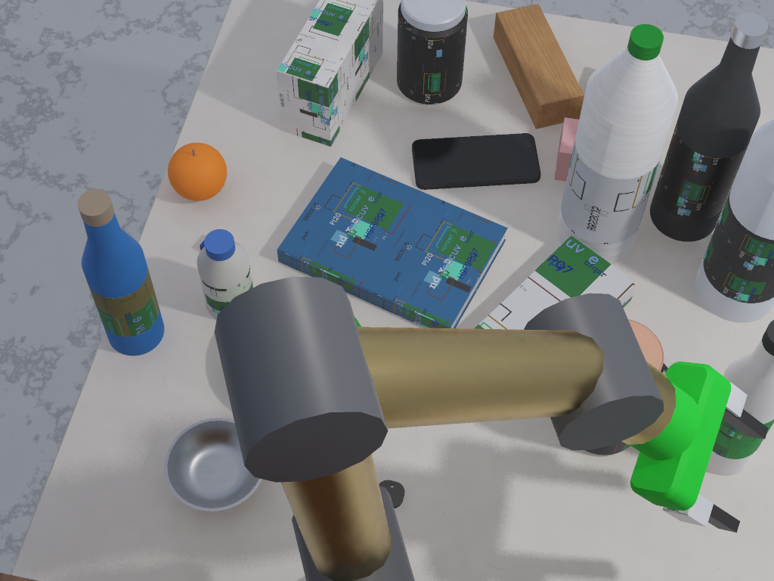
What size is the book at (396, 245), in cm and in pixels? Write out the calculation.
Real span ≈ 21.4 cm
Endpoints: (306, 205), (480, 284)
Span in the image = √((480 − 306)² + (284 − 205)²) = 191 px
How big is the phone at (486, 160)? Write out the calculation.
Real span ≈ 14.3 cm
Endpoints: (413, 165), (537, 157)
Span in the image = √((537 − 413)² + (165 − 157)²) = 124 px
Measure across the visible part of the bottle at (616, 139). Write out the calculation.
Real span ≈ 8.6 cm
Endpoints: (577, 127), (662, 153)
Span in the image = √((662 − 577)² + (153 − 127)²) = 89 px
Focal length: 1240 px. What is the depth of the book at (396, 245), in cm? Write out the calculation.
Distance = focal length × real span / span in the image = 1240 × 21.4 / 191 = 138.9 cm
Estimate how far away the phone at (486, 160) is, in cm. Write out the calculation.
Distance = focal length × real span / span in the image = 1240 × 14.3 / 124 = 143.0 cm
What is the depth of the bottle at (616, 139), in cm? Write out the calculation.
Distance = focal length × real span / span in the image = 1240 × 8.6 / 89 = 119.8 cm
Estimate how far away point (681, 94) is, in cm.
150.0
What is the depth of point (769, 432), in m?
1.263
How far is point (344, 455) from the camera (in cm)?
71.6
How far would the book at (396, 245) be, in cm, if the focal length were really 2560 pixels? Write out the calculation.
Distance = focal length × real span / span in the image = 2560 × 21.4 / 191 = 286.8 cm
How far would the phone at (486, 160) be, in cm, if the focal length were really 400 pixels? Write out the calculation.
Distance = focal length × real span / span in the image = 400 × 14.3 / 124 = 46.1 cm
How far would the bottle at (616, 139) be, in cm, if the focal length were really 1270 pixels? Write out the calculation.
Distance = focal length × real span / span in the image = 1270 × 8.6 / 89 = 122.7 cm
